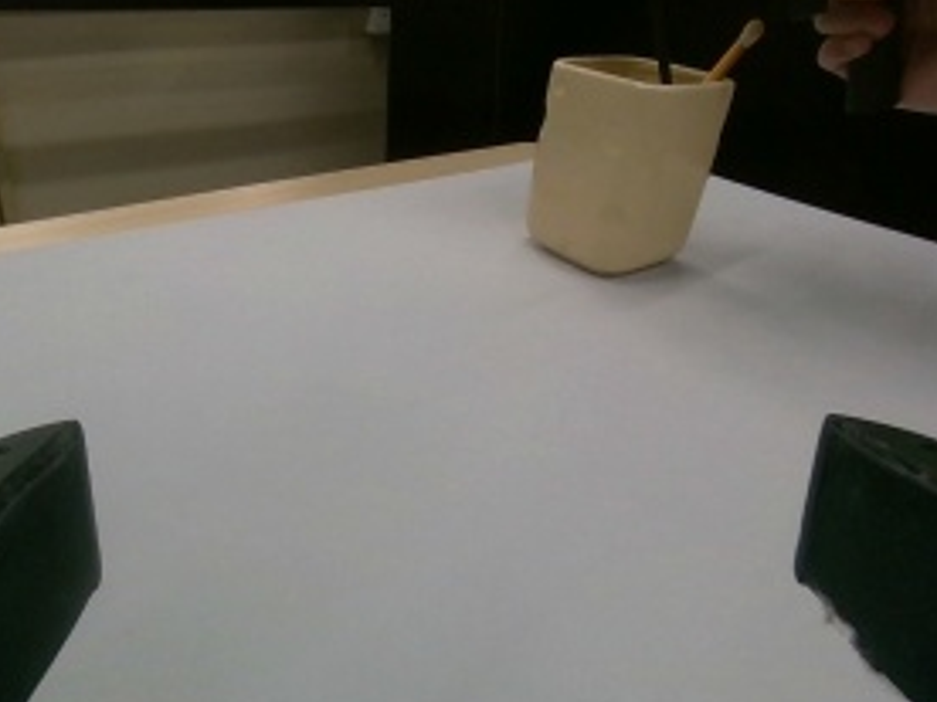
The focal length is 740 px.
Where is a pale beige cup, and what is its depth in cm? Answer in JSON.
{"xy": [629, 133], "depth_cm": 39.2}
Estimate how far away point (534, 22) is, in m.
1.390
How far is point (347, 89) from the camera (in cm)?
180.9
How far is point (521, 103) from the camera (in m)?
1.476
